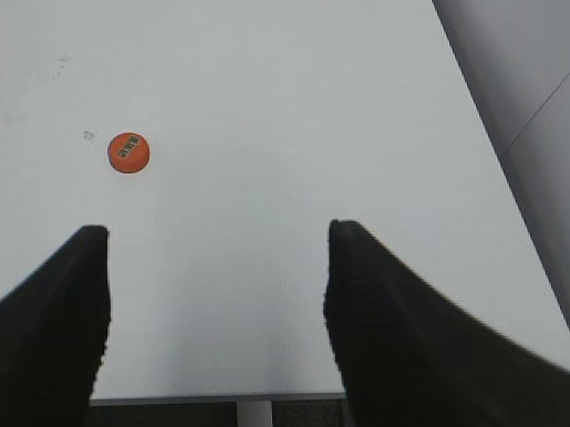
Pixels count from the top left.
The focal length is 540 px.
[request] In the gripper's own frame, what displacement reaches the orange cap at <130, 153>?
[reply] 6.0 centimetres to the left, 8.4 centimetres down, 24.8 centimetres forward
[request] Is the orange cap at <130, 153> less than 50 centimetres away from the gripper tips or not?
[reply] yes
